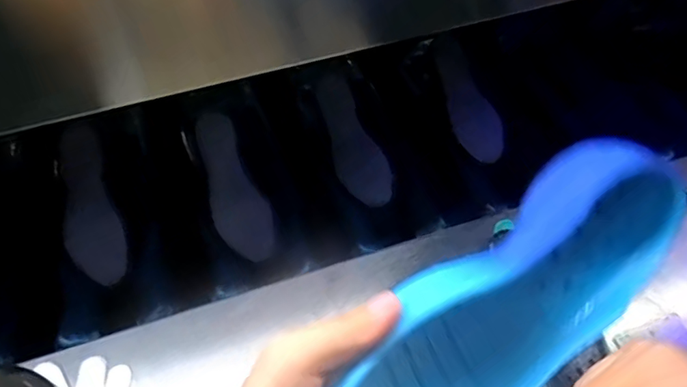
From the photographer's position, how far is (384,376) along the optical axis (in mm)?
234

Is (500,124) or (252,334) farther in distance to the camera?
(500,124)

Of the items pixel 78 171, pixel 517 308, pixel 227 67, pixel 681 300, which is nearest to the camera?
pixel 517 308

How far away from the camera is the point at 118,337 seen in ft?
1.903

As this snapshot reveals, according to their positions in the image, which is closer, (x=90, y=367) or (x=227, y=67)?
(x=90, y=367)

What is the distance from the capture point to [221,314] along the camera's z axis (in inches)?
23.67

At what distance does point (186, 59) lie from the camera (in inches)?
31.34

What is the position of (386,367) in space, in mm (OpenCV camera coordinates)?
(19, 77, 234)

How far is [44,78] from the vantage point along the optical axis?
0.742 meters

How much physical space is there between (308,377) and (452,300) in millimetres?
75

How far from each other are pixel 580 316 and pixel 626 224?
5.7 centimetres

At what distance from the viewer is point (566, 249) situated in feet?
0.921

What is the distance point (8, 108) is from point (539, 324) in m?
0.744

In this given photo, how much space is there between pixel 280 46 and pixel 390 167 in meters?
0.240

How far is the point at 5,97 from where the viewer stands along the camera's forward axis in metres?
0.723

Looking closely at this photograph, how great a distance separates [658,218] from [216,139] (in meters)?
0.564

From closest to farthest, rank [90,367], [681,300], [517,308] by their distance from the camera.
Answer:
1. [517,308]
2. [90,367]
3. [681,300]

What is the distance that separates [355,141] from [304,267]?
7.78 inches

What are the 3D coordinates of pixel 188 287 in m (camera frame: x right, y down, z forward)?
(-0.200, 0.121, 0.681)

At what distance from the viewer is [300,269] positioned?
698 millimetres

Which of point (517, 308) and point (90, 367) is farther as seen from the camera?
point (90, 367)

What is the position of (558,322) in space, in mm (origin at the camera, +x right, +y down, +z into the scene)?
(116, 69, 285)

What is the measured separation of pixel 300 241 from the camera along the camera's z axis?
70.1cm
